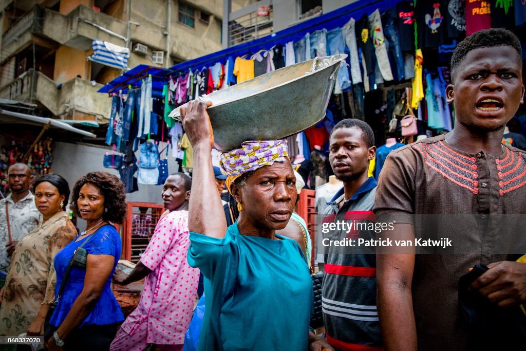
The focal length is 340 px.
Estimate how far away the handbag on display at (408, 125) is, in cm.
497.3
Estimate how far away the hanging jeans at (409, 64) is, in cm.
485.5
